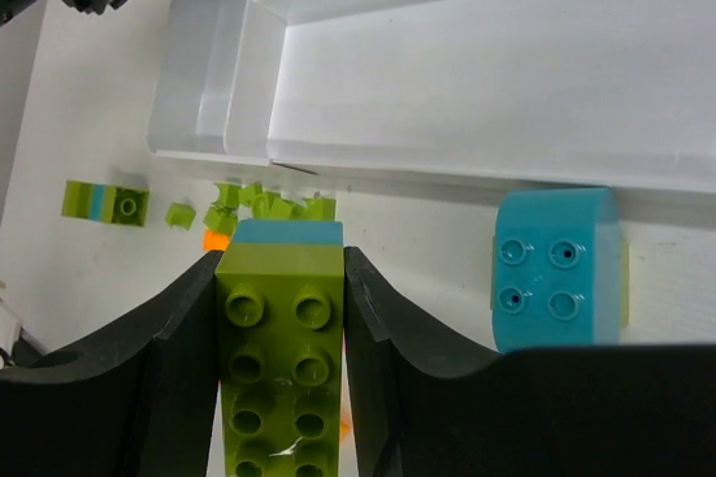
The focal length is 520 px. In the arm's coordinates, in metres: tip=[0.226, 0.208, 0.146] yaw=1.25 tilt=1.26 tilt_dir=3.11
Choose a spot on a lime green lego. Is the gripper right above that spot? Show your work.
Lime green lego: at (278, 290)
Spot straight below the gripper: (284, 259)
Error right in the picture ≈ 0.016 m
Error up in the picture ≈ -0.011 m
Picture right, in the arm's axes = (cos(yaw), sin(yaw)) = (cos(1.25), sin(1.25)) = (0.315, 0.949)
Picture up, in the arm's axes = (-sin(yaw), cos(yaw)) = (-0.949, 0.315)
Move = error right × picture right + error up × picture up = 0.016 × (0.315, 0.949) + (-0.011) × (-0.949, 0.315) = (0.015, 0.012) m
Goal = tip + move = (0.226, 0.208) + (0.015, 0.012) = (0.241, 0.220) m
Length of the move = √(0.015² + 0.012²) = 0.019 m
Lined up (within 0.02 m)? 0.019 < 0.02, so yes
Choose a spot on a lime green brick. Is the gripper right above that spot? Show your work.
Lime green brick: at (252, 190)
Spot straight below the gripper: (284, 259)
Error right in the picture ≈ -0.140 m
Error up in the picture ≈ 0.073 m
Picture right, in the arm's axes = (cos(yaw), sin(yaw)) = (cos(1.25), sin(1.25)) = (0.315, 0.949)
Picture up, in the arm's axes = (-sin(yaw), cos(yaw)) = (-0.949, 0.315)
Move = error right × picture right + error up × picture up = -0.140 × (0.315, 0.949) + 0.073 × (-0.949, 0.315) = (-0.113, -0.110) m
Goal = tip + move = (0.226, 0.208) + (-0.113, -0.110) = (0.113, 0.098) m
Length of the move = √((-0.113)² + (-0.110)²) = 0.158 m
Lined up (within 0.02 m)? 0.158 ≥ 0.02, so no
